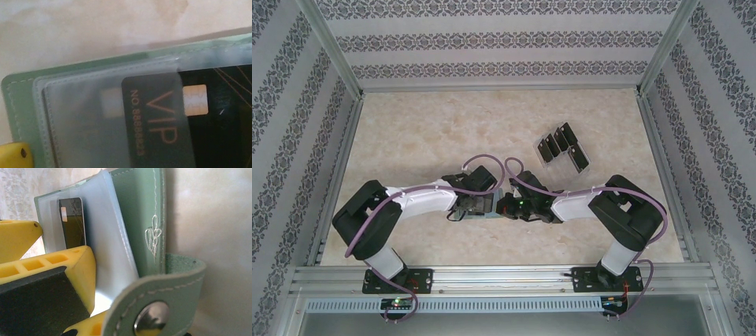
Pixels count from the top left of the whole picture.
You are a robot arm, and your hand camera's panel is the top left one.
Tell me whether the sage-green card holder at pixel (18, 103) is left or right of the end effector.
left
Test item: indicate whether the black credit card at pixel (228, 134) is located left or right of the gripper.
Right, judging by the image.
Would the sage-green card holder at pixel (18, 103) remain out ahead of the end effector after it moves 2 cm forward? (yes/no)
No
